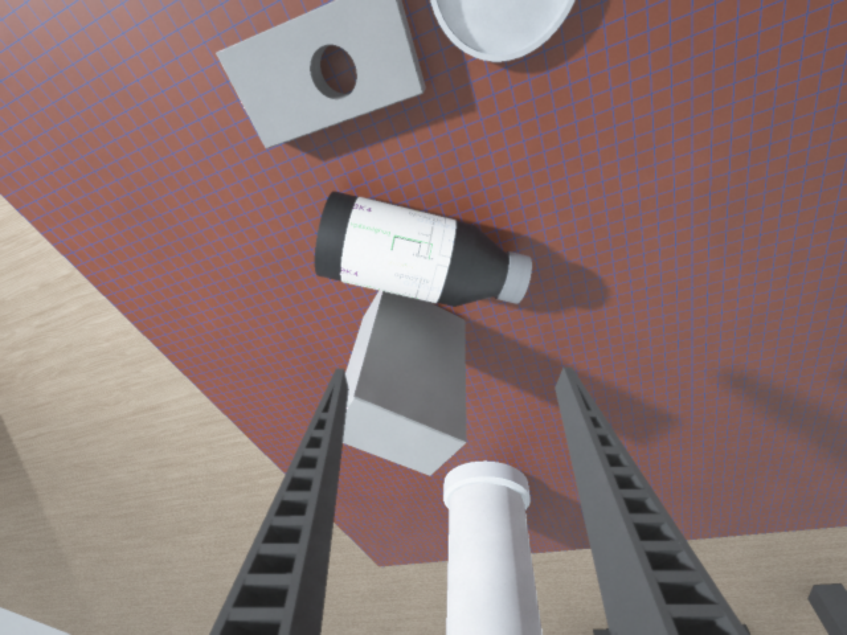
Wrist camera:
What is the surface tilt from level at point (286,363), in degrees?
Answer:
0
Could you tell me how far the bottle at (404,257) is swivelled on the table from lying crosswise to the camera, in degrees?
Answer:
13
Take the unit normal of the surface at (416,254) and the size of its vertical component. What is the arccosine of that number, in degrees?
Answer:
30
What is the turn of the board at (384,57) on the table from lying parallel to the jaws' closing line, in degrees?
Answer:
18
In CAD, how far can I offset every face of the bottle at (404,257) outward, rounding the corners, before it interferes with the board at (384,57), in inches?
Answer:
1.2
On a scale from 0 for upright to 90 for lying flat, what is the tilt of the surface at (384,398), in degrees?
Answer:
0
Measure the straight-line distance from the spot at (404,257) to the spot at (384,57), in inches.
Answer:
3.7
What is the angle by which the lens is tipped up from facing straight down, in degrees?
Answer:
38
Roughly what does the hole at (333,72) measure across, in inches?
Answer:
0.9
